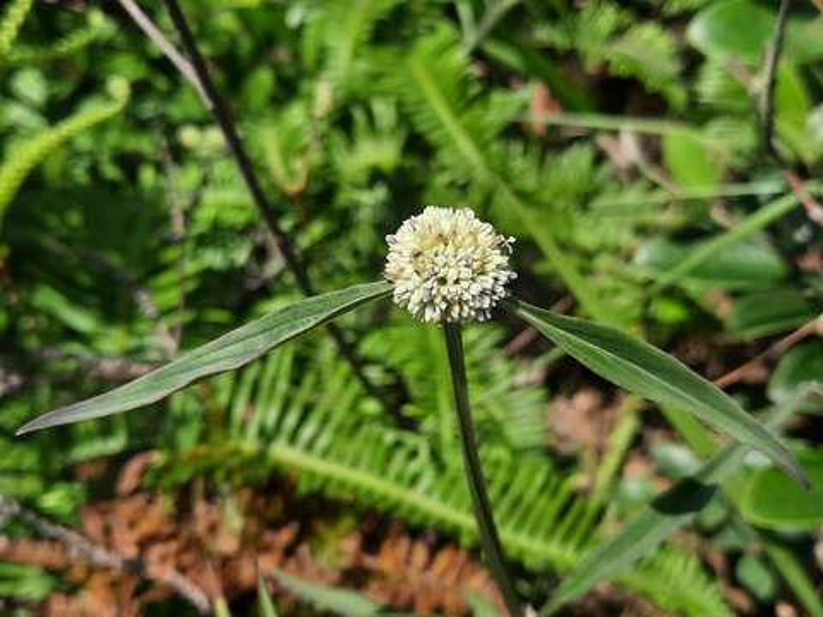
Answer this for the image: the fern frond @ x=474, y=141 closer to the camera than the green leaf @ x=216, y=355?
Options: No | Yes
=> No
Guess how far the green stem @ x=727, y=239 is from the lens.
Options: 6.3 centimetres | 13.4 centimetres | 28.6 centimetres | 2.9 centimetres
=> 28.6 centimetres
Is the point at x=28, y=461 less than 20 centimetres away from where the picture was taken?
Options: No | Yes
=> No
